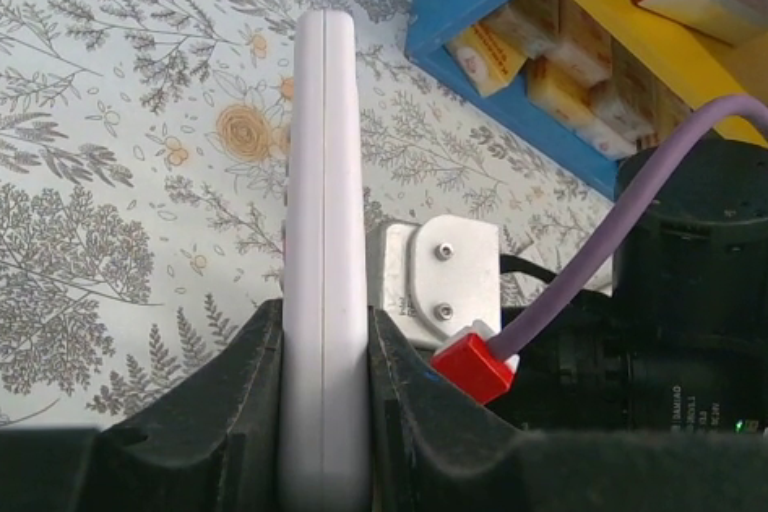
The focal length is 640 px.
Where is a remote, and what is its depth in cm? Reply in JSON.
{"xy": [325, 441], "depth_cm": 10.6}
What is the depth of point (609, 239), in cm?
16.4
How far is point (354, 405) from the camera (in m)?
0.110
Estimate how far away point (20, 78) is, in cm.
33.1
